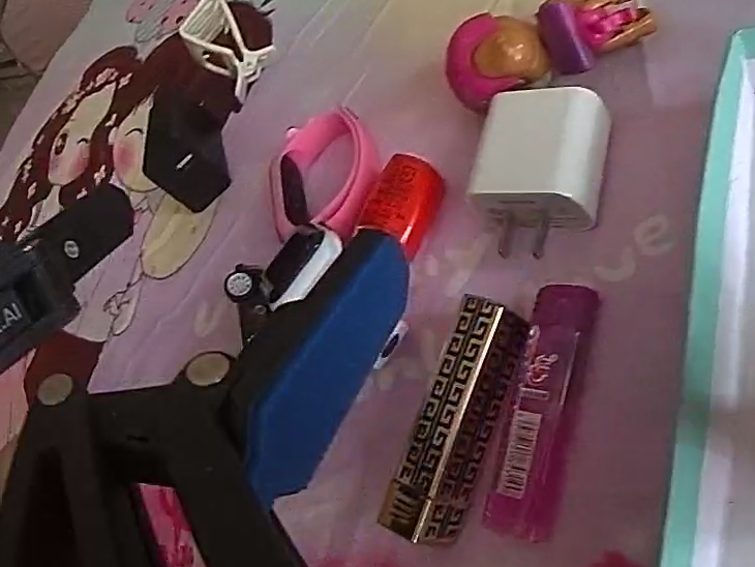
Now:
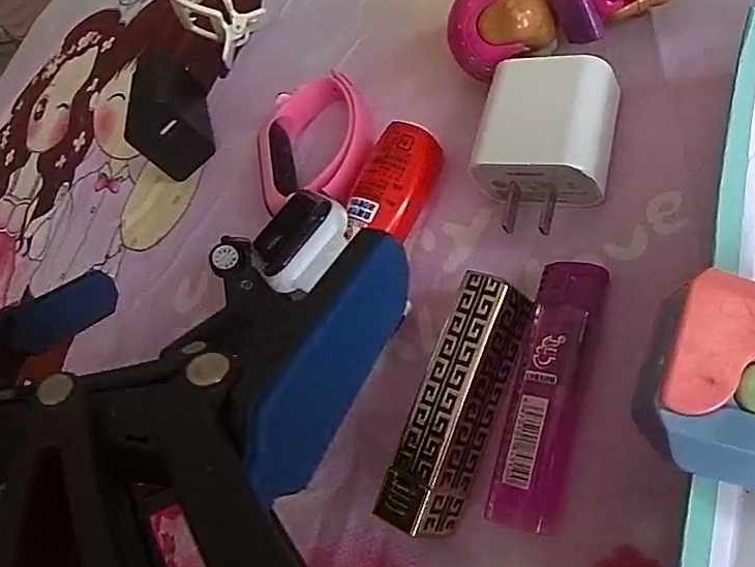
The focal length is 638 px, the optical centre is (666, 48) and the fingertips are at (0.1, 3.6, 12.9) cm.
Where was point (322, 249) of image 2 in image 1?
[323, 264]
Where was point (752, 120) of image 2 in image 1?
[734, 144]
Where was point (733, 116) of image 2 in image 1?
[714, 140]
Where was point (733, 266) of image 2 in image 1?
[715, 285]
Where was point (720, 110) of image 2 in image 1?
[701, 135]
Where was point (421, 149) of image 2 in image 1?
[422, 179]
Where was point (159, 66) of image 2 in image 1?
[174, 102]
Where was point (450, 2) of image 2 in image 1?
[447, 38]
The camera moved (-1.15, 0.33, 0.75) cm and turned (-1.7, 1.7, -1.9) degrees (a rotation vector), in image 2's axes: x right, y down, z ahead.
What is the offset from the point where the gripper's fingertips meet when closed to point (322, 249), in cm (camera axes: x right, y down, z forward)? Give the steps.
Same point in image 1: (323, 264)
Lens distortion: too large to triangulate
Depth ≈ 15.7 cm
Right of the camera ≈ -9.8 cm
Down from the camera ≈ 5.7 cm
From the fingertips = (right, down, depth) − fingertips = (-9.8, 5.7, 15.7) − (0.1, 3.6, 12.9) = (-9.9, 2.1, 2.8) cm
Between the fingers? no
